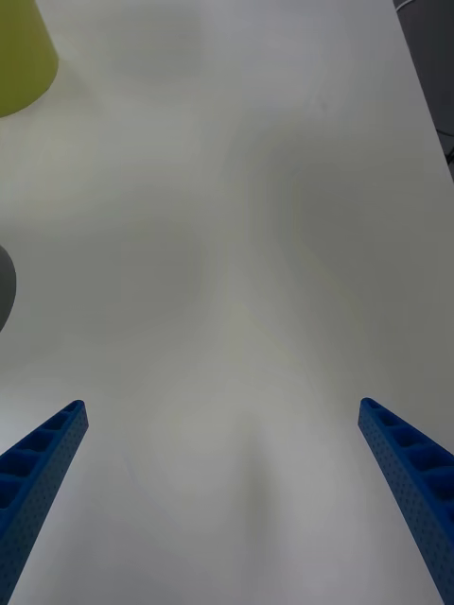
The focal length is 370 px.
Relative to the camera, the point at x=294, y=478 sits at a depth of 28 centimeters.
The camera depth at the point at x=236, y=273 is 35 centimeters.
The point at x=124, y=77 has a depth from the camera of 45 centimeters.
Seen from the camera, the point at x=109, y=290 lies at a depth of 35 centimeters.
A straight line from the point at x=236, y=273 to the point at x=411, y=86 would be 29 centimeters long.
Of the point at x=411, y=86 and the point at x=78, y=33, the one in front from the camera's view is the point at x=411, y=86.
